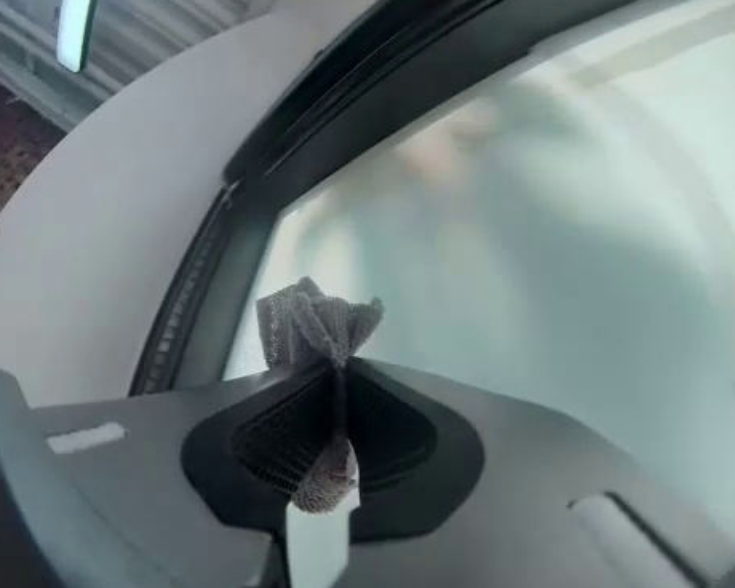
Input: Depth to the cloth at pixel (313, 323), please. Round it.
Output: ~11 cm
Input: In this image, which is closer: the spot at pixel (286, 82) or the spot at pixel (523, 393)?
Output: the spot at pixel (523, 393)
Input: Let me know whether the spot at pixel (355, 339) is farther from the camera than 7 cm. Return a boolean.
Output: true
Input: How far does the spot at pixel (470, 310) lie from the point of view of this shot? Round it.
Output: ~13 cm
